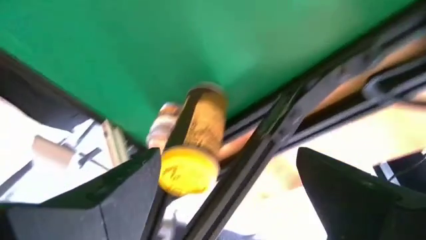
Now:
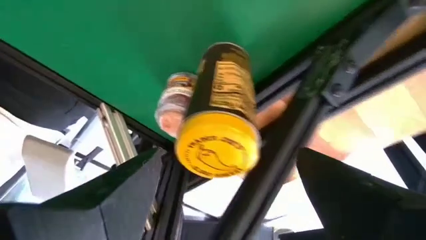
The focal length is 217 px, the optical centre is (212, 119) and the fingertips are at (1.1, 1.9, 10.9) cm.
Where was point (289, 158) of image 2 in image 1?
[243, 185]
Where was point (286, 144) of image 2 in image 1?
[242, 174]
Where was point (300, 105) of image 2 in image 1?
[255, 144]
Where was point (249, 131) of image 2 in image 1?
[211, 163]
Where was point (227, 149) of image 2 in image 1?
[192, 176]
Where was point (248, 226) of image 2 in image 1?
[210, 227]
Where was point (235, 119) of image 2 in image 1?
[201, 154]
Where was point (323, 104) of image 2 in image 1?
[272, 145]
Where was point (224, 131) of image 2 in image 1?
[191, 162]
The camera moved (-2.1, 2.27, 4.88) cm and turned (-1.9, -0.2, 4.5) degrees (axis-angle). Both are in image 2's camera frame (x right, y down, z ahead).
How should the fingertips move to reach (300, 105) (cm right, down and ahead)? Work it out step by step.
Match in image 1: (255, 144)
Lens distortion: small
With the camera's turn undone = (255, 144) rotated by (1.9, 0.2, -4.5) degrees = (257, 133)
Shift in x = 257 − 300 = -43 px
Pixels from centre = 257 − 212 = 45 px
Depth = (focal length × move right − pixels from centre × move ahead) ÷ shift = (217 × (-2.1) − 45 × 4.88) ÷ (-43) = (-455.7 − 219.6) ÷ (-43) = -675.3 ÷ (-43) = 15.7 cm
Right of the camera = (x − centre x) × depth ÷ focal length = (300 − 212) × 15.7 ÷ 217 = 6.4 cm
Down from the camera = (y − centre y) × depth ÷ focal length = (105 − 119) × 15.7 ÷ 217 = -1.0 cm
Offset = (right, down, depth) − fingertips = (6.4, -1.0, 15.7) − (1.1, 1.9, 10.9) = (5.3, -2.9, 4.8) cm
Is that point where the fingertips would close? no
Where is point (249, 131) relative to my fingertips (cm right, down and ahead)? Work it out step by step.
Match in image 1: (211, 163)
Lens distortion: small
With the camera's turn undone = (211, 163) rotated by (1.9, 0.2, -4.5) degrees = (215, 155)
Shift in x = 215 − 249 = -34 px
Pixels from centre = 215 − 212 = 3 px
Depth = (focal length × move right − pixels from centre × move ahead) ÷ shift = (217 × (-2.1) − 3 × 4.88) ÷ (-34) = (-455.7 − 14.64) ÷ (-34) = -470.34 ÷ (-34) = 13.8 cm
Right of the camera = (x − centre x) × depth ÷ focal length = (249 − 212) × 13.8 ÷ 217 = 2.4 cm
Down from the camera = (y − centre y) × depth ÷ focal length = (131 − 119) × 13.8 ÷ 217 = 0.8 cm
Offset = (right, down, depth) − fingertips = (2.4, 0.8, 13.8) − (1.1, 1.9, 10.9) = (1.3, -1.1, 2.9) cm
Is that point where the fingertips would close? no
